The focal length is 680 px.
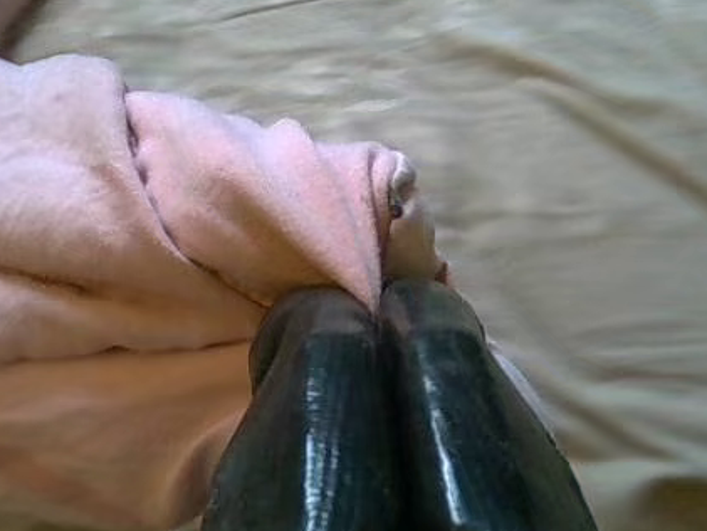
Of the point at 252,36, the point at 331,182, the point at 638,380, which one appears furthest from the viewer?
the point at 252,36

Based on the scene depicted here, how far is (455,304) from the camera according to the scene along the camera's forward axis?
8.1 centimetres

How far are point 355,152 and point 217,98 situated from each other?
1.061 feet

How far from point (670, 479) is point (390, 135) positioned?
0.23 meters

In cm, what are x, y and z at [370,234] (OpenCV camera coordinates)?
(0.2, -0.4, 9.5)

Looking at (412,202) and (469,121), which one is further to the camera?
(469,121)

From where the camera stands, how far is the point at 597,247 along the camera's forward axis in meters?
0.34

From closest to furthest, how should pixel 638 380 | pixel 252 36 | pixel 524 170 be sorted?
pixel 638 380 < pixel 524 170 < pixel 252 36

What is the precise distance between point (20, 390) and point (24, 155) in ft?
0.14

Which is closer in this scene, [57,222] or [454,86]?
[57,222]

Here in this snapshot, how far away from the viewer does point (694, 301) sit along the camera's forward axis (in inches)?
12.77

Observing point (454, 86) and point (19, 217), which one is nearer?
point (19, 217)

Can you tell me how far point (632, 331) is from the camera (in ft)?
1.05

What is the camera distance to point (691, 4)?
16.47 inches

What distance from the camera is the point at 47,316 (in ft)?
0.37

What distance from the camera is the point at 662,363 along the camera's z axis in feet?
1.02

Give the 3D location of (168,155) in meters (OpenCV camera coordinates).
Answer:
(-0.031, -0.018, 0.111)

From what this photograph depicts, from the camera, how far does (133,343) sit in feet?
0.37

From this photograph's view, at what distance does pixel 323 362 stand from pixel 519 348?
267 millimetres

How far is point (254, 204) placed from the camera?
9.8cm

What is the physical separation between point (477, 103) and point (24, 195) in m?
0.32

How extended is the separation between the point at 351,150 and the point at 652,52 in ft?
1.19

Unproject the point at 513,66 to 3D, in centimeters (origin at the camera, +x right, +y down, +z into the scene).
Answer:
(9.6, -12.0, 40.3)
